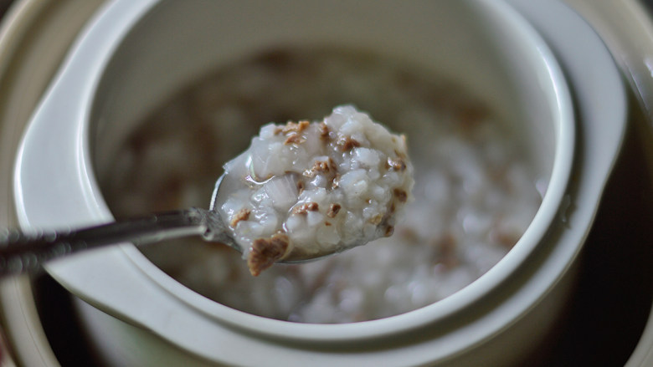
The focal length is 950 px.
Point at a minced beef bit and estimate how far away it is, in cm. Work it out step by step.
Pixel: (266, 252)
Edges: (249, 267), (287, 236)
Size in pixels = sqrt((287 - 249)^2 + (267 - 236)^2) = 49 px
True size: about 1.0 cm
Depth = focal length * true size / size in pixels = 950 * 1.0 / 49 = 19.4 cm
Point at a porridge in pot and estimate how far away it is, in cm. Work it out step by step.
Pixel: (373, 272)
Edges: (112, 165), (541, 199)
Size in pixels = sqrt((541 - 112)^2 + (199 - 165)^2) = 430 px
True size: about 11.2 cm
Depth = focal length * true size / size in pixels = 950 * 11.2 / 430 = 24.7 cm
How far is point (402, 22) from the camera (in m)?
0.244
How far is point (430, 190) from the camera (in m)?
0.254
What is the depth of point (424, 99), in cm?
25.7
